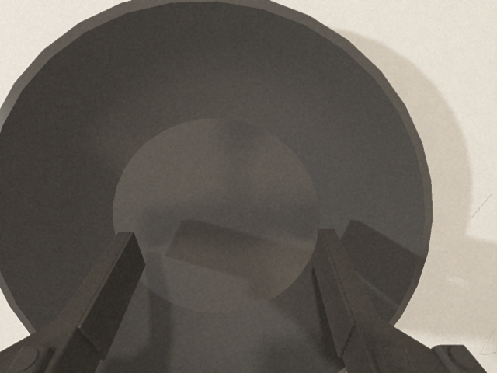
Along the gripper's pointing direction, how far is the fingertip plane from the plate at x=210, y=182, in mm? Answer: 21 mm
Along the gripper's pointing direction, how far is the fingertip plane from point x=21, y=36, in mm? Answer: 43 mm
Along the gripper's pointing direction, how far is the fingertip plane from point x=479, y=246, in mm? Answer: 16 mm
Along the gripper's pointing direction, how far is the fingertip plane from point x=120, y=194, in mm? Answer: 18 mm
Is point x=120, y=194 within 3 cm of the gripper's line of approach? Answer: no
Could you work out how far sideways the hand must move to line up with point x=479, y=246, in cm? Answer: right by 12.5 cm
